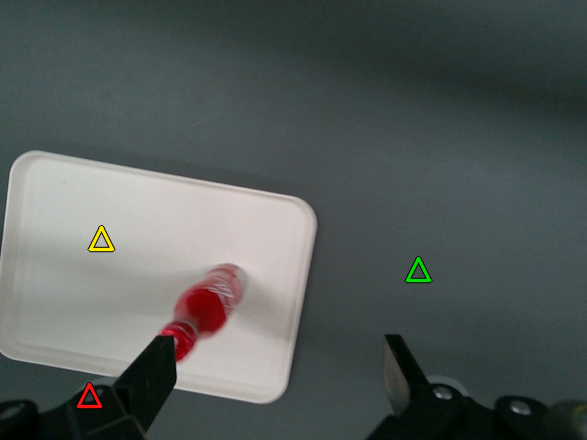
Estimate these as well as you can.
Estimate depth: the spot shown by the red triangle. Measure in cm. 9.6
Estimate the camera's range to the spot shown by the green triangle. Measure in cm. 44.2
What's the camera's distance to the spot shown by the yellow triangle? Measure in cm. 43.7
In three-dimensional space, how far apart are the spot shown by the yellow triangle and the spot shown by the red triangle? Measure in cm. 38.9
